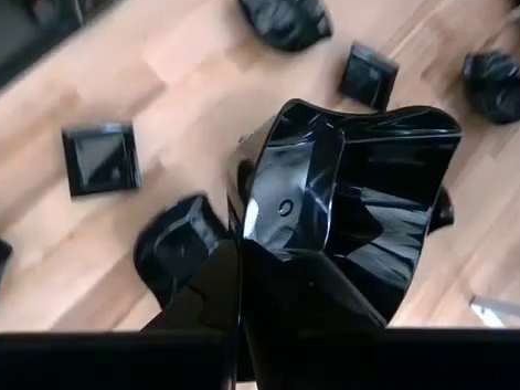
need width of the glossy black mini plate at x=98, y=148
6.0 centimeters
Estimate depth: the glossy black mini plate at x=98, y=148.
32.5 centimeters
